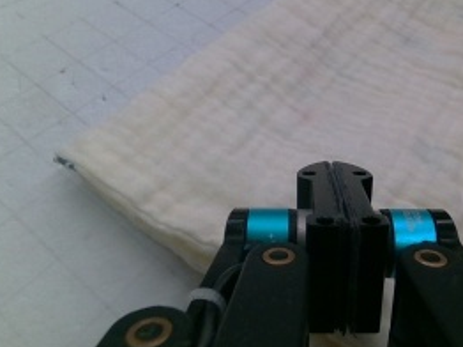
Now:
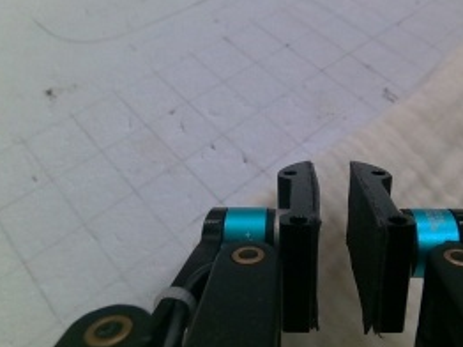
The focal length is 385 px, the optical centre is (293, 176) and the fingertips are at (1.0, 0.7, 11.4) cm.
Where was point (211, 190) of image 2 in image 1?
[102, 135]
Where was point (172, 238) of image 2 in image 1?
[64, 179]
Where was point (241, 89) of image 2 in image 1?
[131, 46]
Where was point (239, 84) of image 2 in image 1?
[130, 42]
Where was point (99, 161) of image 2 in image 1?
out of view
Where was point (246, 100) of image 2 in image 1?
[136, 55]
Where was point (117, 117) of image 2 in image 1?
[5, 80]
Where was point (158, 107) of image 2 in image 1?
[48, 67]
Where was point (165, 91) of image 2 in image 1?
[55, 53]
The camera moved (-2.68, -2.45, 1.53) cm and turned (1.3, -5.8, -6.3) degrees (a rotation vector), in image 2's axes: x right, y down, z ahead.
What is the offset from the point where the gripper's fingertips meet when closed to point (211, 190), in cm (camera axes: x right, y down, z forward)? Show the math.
In image 1: (102, 135)
Lens distortion: small
With the camera's turn undone = (102, 135) rotated by (-1.3, 5.8, 6.3) degrees = (154, 128)
Parallax in y = 128 - 190 = -62 px
Pixels from centre = 128 - 176 = -48 px
Depth = (focal length · move down - pixels from centre · move ahead) / parallax = (385 · (-2.45) - (-48) · 1.53) / (-62) = (-943.25 - (-73.44)) / (-62) = -869.81 / (-62) = 14.0 cm
Right of the camera = (x - centre x) · depth / focal length = (211 - 293) · 14.0 / 385 = -3.0 cm
Down from the camera = (y - centre y) · depth / focal length = (190 - 176) · 14.0 / 385 = 0.5 cm
From the fingertips = (right, down, depth) - fingertips = (-3.0, 0.5, 14.0) - (1.0, 0.7, 11.4) = (-4.0, -0.2, 2.6) cm
Between the fingers? no
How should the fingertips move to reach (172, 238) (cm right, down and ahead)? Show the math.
In image 1: (64, 179)
Lens distortion: small
With the camera's turn undone = (64, 179) rotated by (-1.3, 5.8, 6.3) degrees = (114, 166)
Parallax in y = 166 - 238 = -72 px
Pixels from centre = 166 - 176 = -10 px
Depth = (focal length · move down - pixels from centre · move ahead) / parallax = (385 · (-2.45) - (-10) · 1.53) / (-72) = (-943.25 - (-15.3)) / (-72) = -927.95 / (-72) = 12.9 cm
Right of the camera = (x - centre x) · depth / focal length = (172 - 293) · 12.9 / 385 = -4.1 cm
Down from the camera = (y - centre y) · depth / focal length = (238 - 176) · 12.9 / 385 = 2.1 cm
From the fingertips = (right, down, depth) - fingertips = (-4.1, 2.1, 12.9) - (1.0, 0.7, 11.4) = (-5.1, 1.4, 1.5) cm
Between the fingers? no
